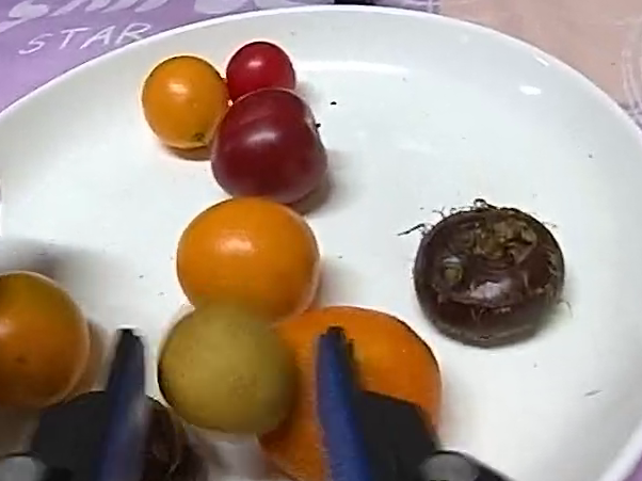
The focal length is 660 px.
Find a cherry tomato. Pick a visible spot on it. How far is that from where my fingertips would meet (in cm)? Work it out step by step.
Where the fingertips would meet: at (241, 363), depth ~ 12.9 cm
Cherry tomato: at (261, 70), depth ~ 25.5 cm
Forward = object depth - fingertip depth = 25.5 - 12.9 = 12.6 cm
Right of the fingertips ~ 0.9 cm
Down from the fingertips ~ -8.0 cm
Straight-line distance = sqrt(forward**2 + right**2 + down**2) = sqrt(12.6**2 + 0.9**2 + (-8.0)**2) = 15.0 cm
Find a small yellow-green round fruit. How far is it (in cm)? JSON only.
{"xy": [229, 369], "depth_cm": 12.1}
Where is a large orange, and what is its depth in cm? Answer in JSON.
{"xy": [384, 362], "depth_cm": 13.2}
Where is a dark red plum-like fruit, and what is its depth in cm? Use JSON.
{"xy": [269, 145], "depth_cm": 20.7}
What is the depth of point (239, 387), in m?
0.121
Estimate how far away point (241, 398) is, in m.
0.121
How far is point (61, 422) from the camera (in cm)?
9.1
